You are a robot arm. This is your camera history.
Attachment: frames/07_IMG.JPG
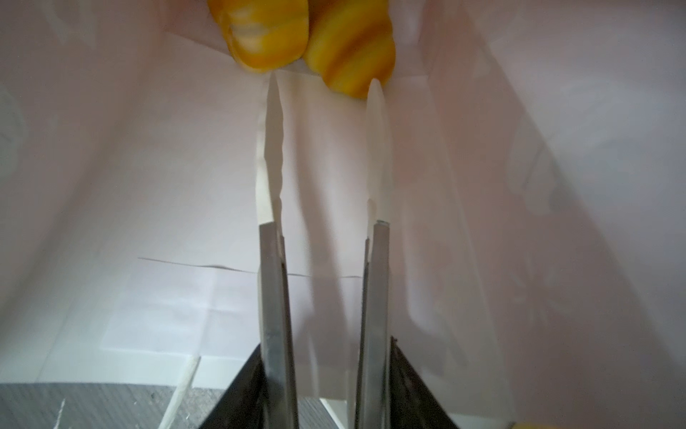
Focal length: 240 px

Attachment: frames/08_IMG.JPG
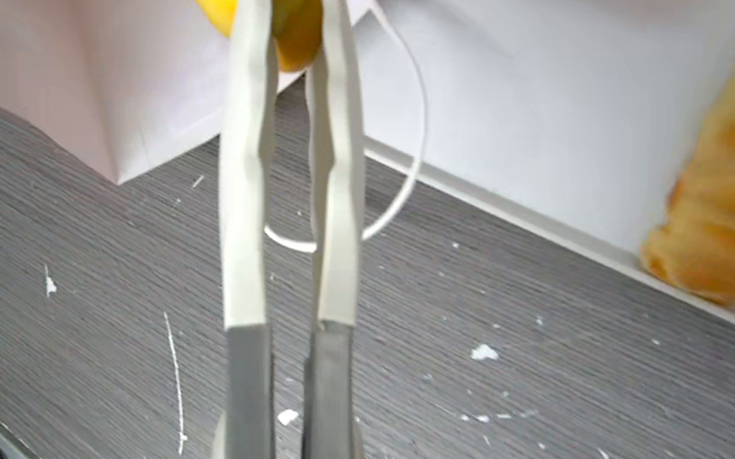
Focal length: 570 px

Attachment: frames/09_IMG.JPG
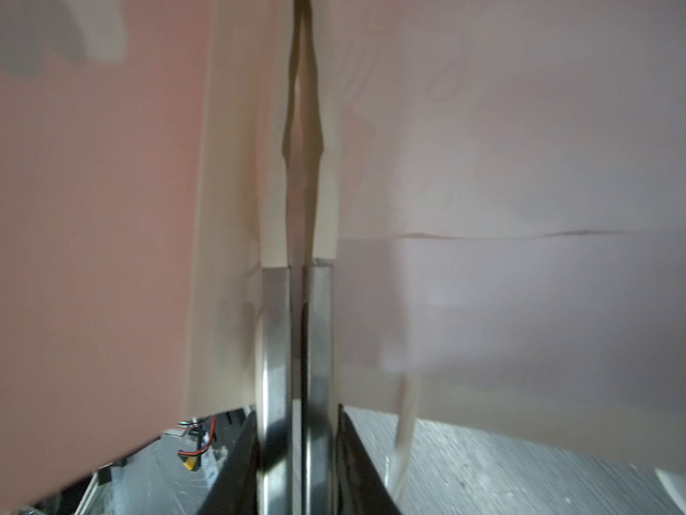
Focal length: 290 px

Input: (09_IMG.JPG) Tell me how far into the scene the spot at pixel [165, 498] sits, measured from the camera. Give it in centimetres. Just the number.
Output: 39.4
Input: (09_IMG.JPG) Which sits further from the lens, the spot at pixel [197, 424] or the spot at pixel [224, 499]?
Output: spot at pixel [197, 424]
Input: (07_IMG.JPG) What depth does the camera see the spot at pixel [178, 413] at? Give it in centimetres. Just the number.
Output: 15.2
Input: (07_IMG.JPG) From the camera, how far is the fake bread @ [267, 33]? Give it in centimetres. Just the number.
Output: 17.7
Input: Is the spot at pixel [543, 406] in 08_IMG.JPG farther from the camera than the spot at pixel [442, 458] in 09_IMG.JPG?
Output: yep
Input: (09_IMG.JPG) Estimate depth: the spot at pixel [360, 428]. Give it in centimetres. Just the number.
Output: 23.4
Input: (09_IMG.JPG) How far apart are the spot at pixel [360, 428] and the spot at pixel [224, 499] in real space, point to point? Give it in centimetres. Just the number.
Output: 19.8
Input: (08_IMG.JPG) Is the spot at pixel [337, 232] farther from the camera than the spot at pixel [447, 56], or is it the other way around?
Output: spot at pixel [447, 56]
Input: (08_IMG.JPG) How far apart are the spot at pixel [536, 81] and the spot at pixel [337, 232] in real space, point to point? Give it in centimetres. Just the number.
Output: 21.1
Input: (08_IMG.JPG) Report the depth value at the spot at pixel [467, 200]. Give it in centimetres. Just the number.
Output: 26.9
